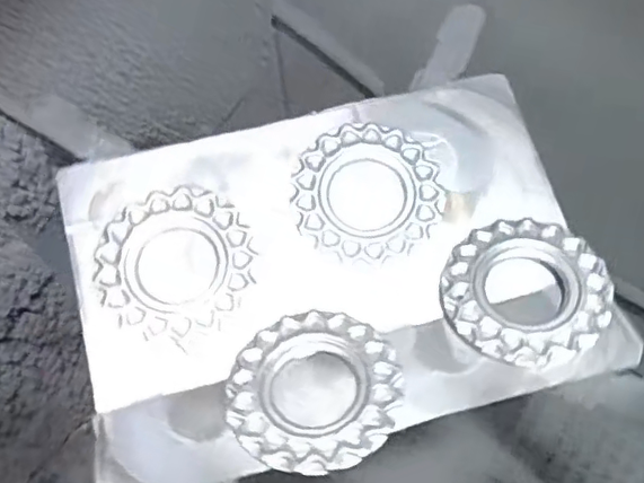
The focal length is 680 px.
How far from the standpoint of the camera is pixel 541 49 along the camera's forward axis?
950 mm

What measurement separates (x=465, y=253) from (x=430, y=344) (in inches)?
4.13

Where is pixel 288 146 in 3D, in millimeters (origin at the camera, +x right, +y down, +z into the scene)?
(-37, -105, 749)

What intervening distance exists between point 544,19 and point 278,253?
543 millimetres

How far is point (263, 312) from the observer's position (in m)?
0.684

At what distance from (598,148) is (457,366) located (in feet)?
1.414

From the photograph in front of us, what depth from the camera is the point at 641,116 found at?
864 millimetres

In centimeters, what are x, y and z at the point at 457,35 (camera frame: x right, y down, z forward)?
(15.9, -24.1, 78.5)

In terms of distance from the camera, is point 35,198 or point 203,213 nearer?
point 203,213

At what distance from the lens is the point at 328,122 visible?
2.474 feet

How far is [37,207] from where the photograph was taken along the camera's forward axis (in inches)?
35.10

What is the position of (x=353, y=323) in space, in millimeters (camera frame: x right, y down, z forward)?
(32, 82, 672)

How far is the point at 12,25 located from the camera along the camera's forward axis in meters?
0.763

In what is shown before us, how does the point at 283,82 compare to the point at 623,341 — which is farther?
the point at 283,82

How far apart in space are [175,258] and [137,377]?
0.123 metres

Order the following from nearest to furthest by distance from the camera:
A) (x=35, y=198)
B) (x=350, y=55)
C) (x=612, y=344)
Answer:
(x=612, y=344) → (x=35, y=198) → (x=350, y=55)

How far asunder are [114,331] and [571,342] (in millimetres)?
444

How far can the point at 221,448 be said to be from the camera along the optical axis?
0.610 m

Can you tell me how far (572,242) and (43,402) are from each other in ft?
2.929

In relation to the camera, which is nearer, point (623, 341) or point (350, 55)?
point (623, 341)

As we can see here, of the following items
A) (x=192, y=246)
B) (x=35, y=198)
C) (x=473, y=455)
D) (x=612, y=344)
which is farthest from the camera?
(x=473, y=455)

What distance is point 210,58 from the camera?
110.9 centimetres

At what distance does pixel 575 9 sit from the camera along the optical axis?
922mm
